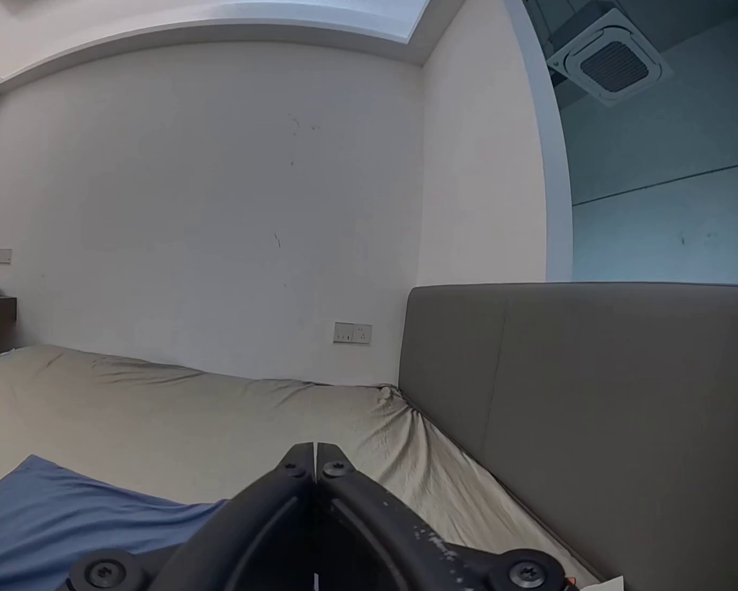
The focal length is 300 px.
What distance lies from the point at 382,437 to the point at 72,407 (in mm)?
995

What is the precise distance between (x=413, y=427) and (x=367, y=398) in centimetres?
32.3

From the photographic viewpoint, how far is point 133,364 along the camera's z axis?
1.07 m

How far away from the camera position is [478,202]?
101.3cm

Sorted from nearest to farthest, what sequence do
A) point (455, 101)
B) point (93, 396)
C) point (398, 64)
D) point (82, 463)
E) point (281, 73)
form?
point (82, 463), point (93, 396), point (455, 101), point (281, 73), point (398, 64)

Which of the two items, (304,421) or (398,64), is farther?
(398,64)

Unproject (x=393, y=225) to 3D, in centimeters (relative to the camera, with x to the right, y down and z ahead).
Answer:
(12.4, -34.0, 147.0)

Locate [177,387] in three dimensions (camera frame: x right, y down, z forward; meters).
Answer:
(-0.729, 0.352, 0.975)

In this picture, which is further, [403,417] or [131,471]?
[403,417]

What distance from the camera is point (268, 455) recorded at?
26.16 inches

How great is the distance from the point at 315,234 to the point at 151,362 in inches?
39.78

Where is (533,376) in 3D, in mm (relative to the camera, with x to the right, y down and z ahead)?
(363, 167, 594)

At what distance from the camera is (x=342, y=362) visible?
1.41 metres

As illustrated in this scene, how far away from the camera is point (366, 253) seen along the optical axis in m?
1.44

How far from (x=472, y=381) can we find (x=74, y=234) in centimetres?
192.5

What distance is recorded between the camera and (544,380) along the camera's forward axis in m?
0.56

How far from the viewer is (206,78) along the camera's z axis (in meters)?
1.23

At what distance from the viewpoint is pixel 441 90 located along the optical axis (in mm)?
1305

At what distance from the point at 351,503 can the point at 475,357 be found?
32.55 inches

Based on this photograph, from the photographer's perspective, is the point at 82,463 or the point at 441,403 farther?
the point at 441,403

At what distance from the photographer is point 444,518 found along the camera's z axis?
50.3 cm

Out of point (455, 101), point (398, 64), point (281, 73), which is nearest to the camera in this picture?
point (455, 101)

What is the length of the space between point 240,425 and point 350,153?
1.30 meters
